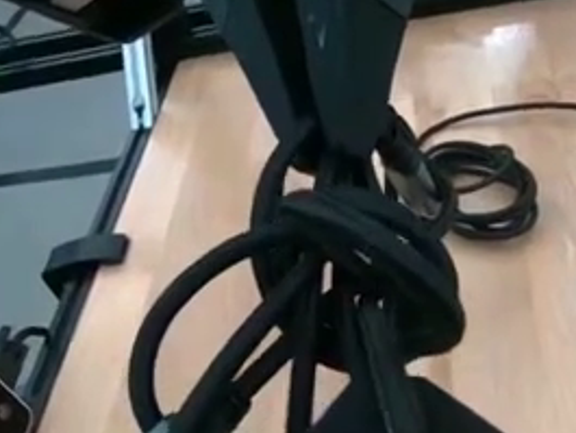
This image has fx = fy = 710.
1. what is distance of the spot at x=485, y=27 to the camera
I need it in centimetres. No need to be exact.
59 centimetres
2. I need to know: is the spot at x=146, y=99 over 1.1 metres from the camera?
No
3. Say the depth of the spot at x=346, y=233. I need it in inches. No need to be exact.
4 inches
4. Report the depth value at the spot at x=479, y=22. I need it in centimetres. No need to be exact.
60 centimetres
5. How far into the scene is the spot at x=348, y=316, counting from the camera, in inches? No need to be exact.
5 inches
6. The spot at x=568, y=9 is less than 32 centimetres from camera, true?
No
